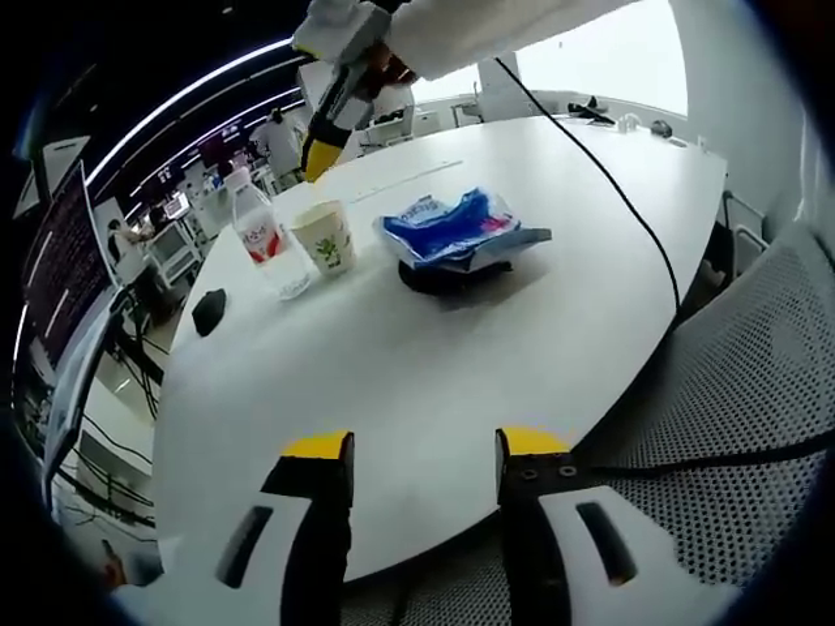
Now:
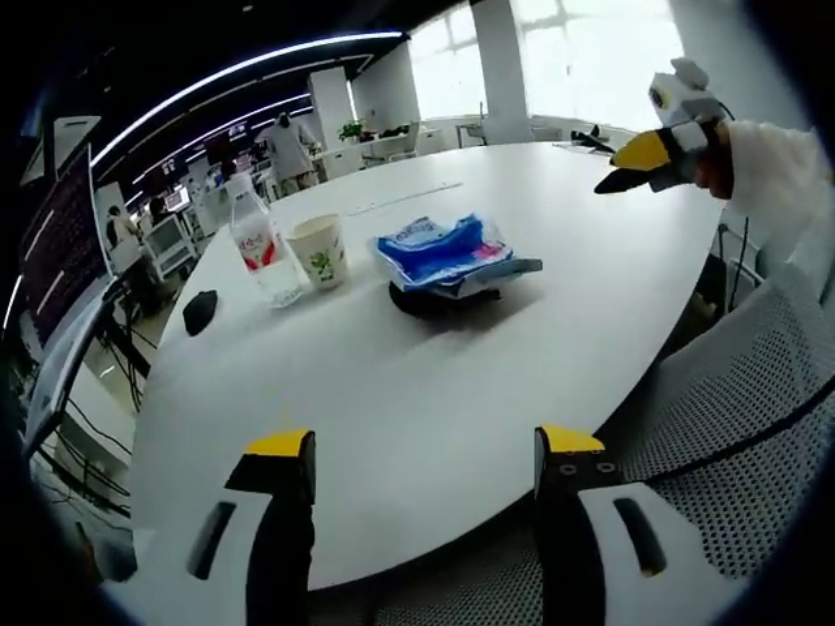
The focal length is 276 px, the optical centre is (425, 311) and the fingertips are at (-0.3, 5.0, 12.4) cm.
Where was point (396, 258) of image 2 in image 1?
[404, 236]
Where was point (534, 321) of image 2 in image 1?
[547, 292]
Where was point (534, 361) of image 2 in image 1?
[549, 332]
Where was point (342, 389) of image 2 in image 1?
[358, 374]
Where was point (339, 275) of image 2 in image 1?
[346, 261]
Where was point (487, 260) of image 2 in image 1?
[495, 232]
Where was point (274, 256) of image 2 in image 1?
[279, 247]
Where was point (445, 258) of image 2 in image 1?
[453, 234]
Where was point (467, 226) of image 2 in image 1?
[472, 200]
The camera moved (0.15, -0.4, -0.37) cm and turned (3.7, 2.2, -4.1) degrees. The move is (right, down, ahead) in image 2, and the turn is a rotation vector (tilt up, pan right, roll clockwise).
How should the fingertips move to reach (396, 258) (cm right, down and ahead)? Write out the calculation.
Same point in image 1: (404, 236)
Lens distortion: small
Corrected for the turn = (404, 236) rotated by (-3.7, -2.2, 4.1) degrees = (398, 253)
Shift in y = 253 - 258 = -5 px, too small to triangulate
Depth ≈ 25.6 cm
Right of the camera = (x - centre x) · depth / focal length = (396 - 425) · 25.6 / 276 = -2.7 cm
Down from the camera = (y - centre y) · depth / focal length = (258 - 311) · 25.6 / 276 = -4.9 cm
Offset = (right, down, depth) - fingertips = (-2.7, -4.9, 25.6) - (-0.3, 5.0, 12.4) = (-2.4, -9.9, 13.2) cm
Between the fingers? no
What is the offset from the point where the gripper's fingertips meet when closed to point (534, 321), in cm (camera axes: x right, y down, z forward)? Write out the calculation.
Same point in image 1: (547, 292)
Lens distortion: small
Corrected for the turn = (547, 292) rotated by (-3.7, -2.2, 4.1) degrees = (535, 318)
Shift in y = 318 - 321 = -3 px, too small to triangulate
Depth ≈ 24.7 cm
Right of the camera ≈ 10.3 cm
Down from the camera ≈ 0.9 cm
Offset = (right, down, depth) - fingertips = (10.3, 0.9, 24.7) - (-0.3, 5.0, 12.4) = (10.6, -4.1, 12.3) cm
Between the fingers? no
